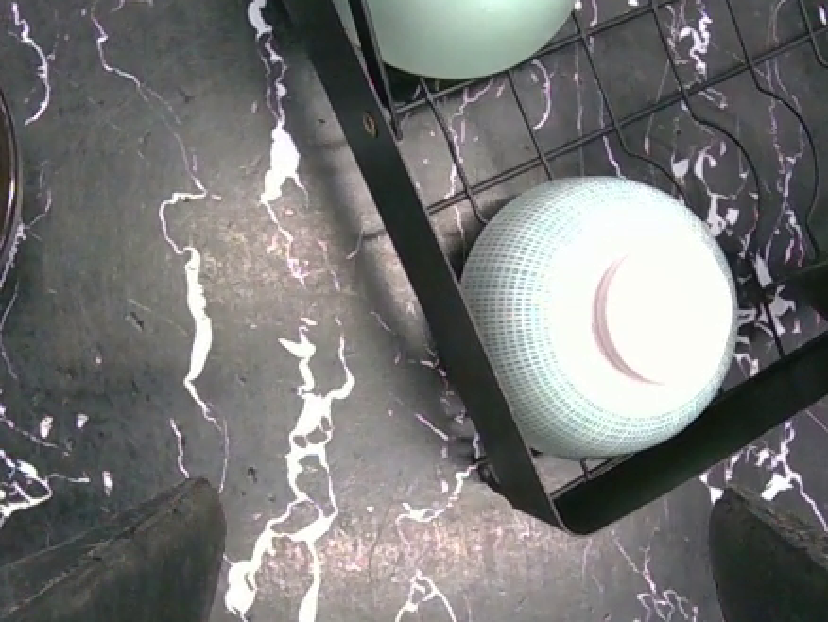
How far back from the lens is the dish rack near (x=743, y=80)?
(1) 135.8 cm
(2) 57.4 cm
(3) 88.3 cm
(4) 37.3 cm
(4)

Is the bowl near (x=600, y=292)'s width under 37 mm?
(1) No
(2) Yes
(1)

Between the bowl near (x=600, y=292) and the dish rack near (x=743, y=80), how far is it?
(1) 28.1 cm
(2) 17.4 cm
(2)

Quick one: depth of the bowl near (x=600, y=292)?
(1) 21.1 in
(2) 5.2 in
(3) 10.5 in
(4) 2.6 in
(3)

